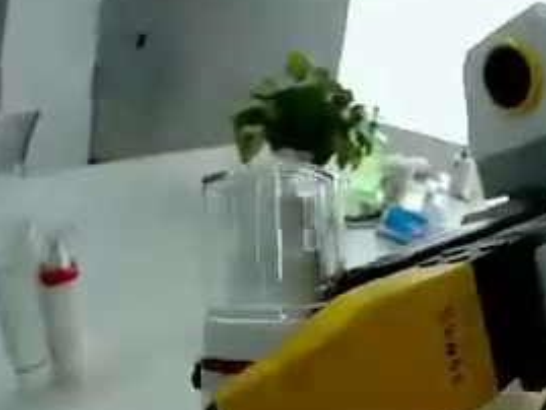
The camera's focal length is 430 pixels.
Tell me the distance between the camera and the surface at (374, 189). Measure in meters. 1.22
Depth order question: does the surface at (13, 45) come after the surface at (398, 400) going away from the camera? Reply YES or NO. YES
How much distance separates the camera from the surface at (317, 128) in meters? 1.07
